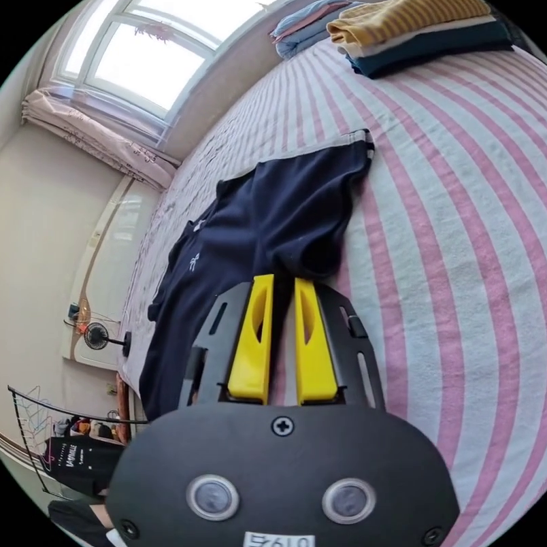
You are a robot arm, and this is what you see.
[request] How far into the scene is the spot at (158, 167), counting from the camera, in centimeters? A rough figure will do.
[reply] I'd say 152 centimeters.
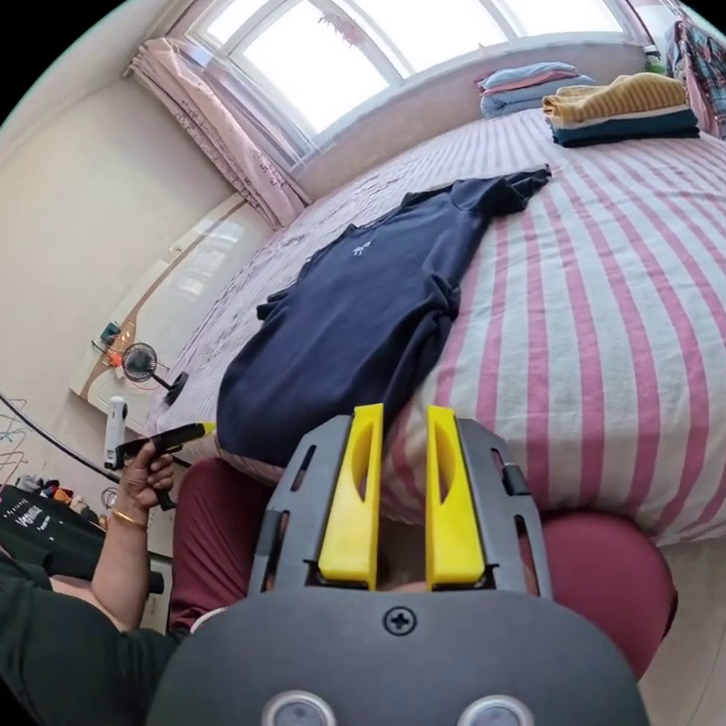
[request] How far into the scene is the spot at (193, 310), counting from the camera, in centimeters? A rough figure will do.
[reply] I'd say 158 centimeters.
